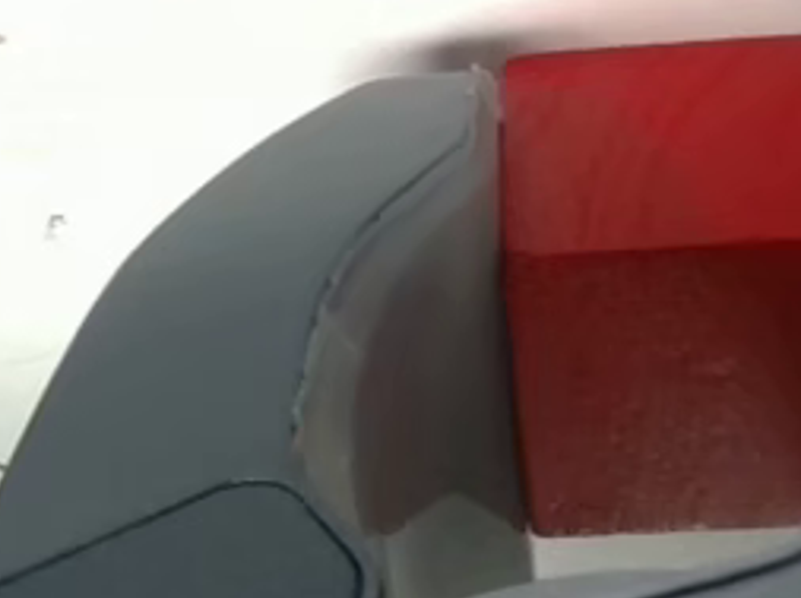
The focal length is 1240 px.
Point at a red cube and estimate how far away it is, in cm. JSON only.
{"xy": [704, 270], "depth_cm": 11.4}
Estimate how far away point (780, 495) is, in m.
0.13
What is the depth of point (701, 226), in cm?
11.5
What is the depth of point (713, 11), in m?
0.14
